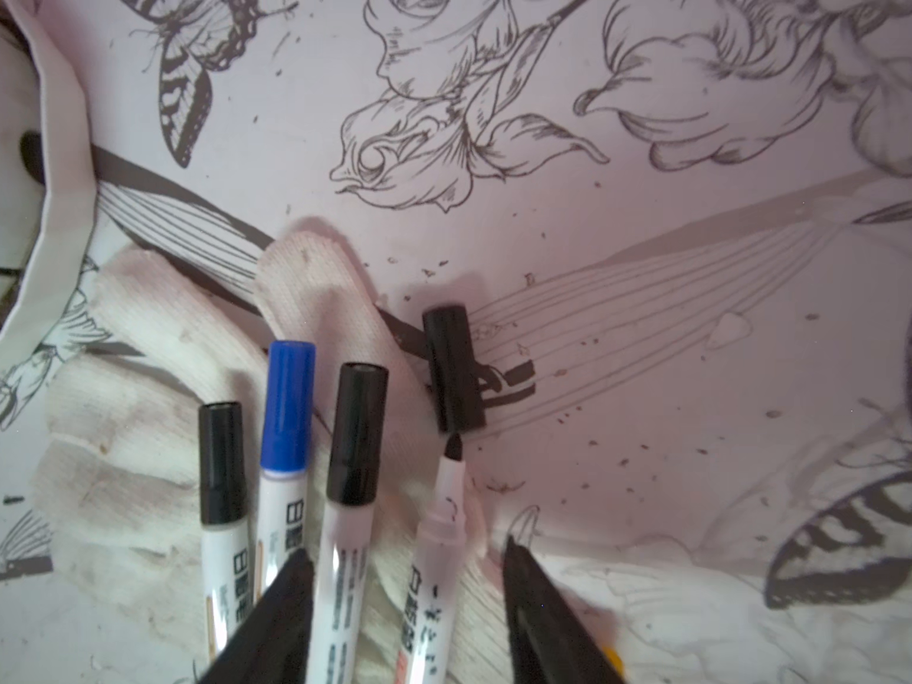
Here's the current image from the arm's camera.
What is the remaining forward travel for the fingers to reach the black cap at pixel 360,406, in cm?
Roughly 2.5 cm

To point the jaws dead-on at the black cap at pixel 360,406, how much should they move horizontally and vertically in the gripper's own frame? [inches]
Left: 0.5 in and up: 1.1 in

